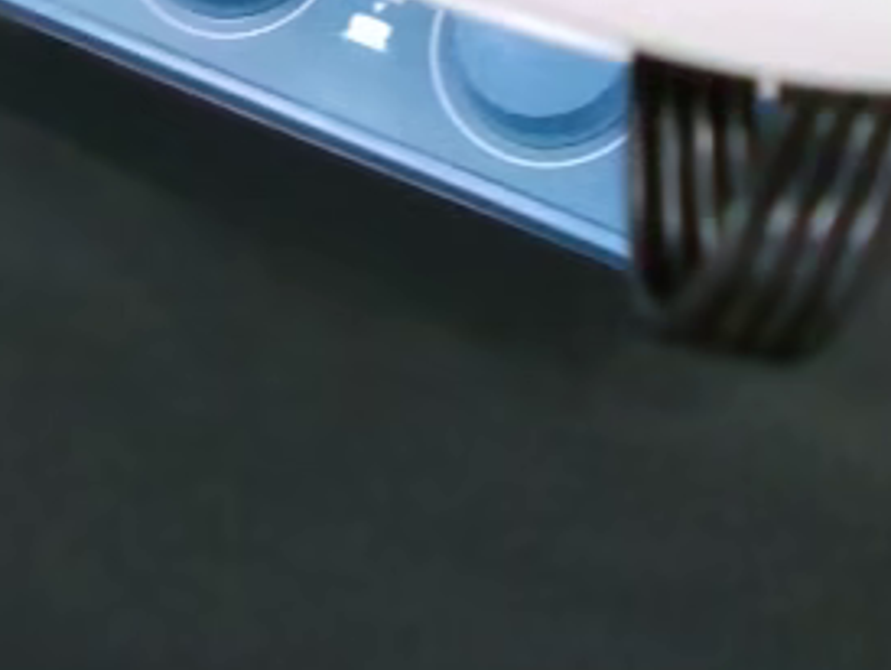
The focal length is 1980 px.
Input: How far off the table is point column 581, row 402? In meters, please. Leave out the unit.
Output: 0.000
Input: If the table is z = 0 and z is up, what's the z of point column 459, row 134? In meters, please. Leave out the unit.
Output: 0.026
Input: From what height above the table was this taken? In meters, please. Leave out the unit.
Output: 0.317
